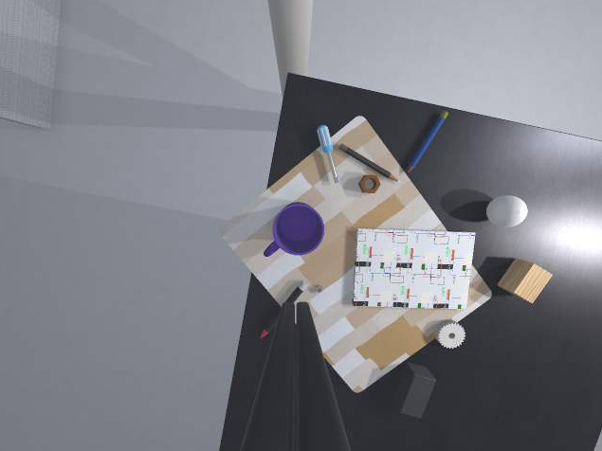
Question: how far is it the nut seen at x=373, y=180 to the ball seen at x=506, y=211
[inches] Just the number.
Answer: 8.9

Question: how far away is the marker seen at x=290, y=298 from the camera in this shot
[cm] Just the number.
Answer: 47.6

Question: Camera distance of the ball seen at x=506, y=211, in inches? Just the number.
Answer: 16.7

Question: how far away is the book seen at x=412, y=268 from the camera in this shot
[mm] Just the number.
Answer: 475

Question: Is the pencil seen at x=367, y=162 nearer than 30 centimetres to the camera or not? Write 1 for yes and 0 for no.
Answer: 0

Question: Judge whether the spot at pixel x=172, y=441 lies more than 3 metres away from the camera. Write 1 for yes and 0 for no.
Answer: 0

